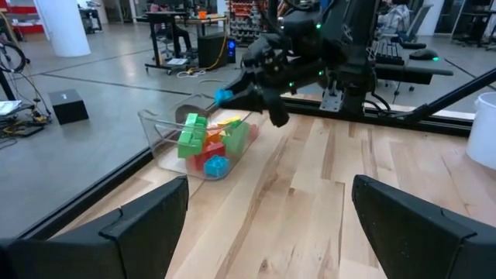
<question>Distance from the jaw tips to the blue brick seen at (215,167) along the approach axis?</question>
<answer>I'd say 292 millimetres.</answer>
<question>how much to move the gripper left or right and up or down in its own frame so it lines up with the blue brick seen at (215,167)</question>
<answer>It's 70 millimetres to the left and 131 millimetres down in the gripper's frame.</answer>
